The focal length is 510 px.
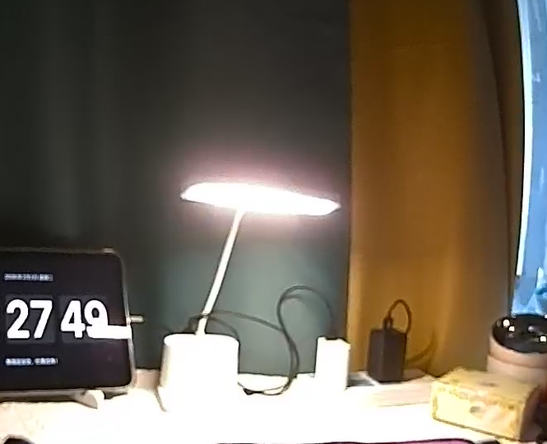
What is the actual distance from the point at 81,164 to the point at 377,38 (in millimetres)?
439

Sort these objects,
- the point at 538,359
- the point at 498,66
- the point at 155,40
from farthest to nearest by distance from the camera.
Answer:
the point at 498,66, the point at 155,40, the point at 538,359

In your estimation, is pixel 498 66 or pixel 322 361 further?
pixel 498 66

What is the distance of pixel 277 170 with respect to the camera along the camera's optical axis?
664 millimetres

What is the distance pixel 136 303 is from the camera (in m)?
0.65

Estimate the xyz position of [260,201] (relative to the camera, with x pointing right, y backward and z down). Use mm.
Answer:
(-13, -510, -21)

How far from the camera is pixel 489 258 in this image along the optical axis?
2.274ft

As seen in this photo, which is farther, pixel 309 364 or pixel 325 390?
pixel 309 364

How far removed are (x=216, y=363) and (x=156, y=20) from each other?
45.3 centimetres

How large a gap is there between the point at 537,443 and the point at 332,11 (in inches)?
24.09

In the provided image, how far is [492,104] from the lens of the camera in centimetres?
67.6

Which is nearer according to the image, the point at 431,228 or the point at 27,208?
the point at 27,208

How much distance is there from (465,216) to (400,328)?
0.18 m

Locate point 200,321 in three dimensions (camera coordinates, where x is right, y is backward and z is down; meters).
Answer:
(-0.092, -0.622, 0.125)

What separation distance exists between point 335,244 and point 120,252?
28.9cm

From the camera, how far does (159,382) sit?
626mm

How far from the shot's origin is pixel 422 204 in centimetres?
68.7

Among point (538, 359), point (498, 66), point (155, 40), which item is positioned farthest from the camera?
point (498, 66)

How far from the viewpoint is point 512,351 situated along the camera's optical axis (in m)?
0.59

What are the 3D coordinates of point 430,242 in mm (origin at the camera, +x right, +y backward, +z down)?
(221, -687, 25)

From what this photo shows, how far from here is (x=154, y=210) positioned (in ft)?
2.13

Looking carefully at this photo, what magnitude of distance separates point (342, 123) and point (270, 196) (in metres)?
0.23

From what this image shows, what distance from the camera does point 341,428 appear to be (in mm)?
536
